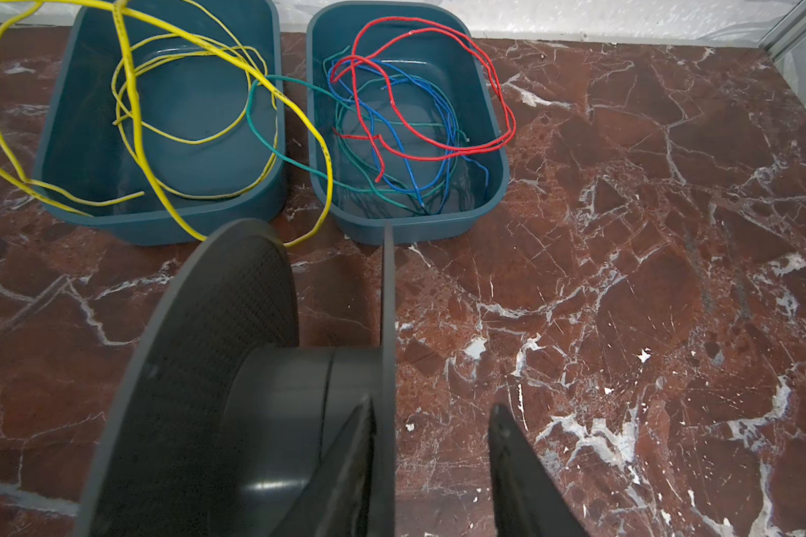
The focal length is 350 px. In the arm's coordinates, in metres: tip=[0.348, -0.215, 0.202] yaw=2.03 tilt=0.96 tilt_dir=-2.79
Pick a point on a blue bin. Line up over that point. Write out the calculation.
Blue bin: at (195, 92)
Spot straight below the gripper: (387, 427)
Gap right in the image ~ -0.212 m
Gap up in the image ~ 0.286 m
Image right, in the arm's axes = (cos(yaw), sin(yaw)) = (cos(2.03), sin(2.03)) = (-0.443, 0.896)
Image up, in the arm's axes = (-sin(yaw), cos(yaw)) = (-0.896, -0.443)
Move = gap right * image right + gap up * image up = -0.212 * (-0.443, 0.896) + 0.286 * (-0.896, -0.443) = (-0.162, -0.317) m
New position = tip + move = (0.348, -0.215) + (-0.162, -0.317) = (0.186, -0.532) m
Distance to move = sqrt((-0.162)**2 + (-0.317)**2) = 0.356 m
Lined up before the move (within 0.02 m)? 0.356 >= 0.02, so no
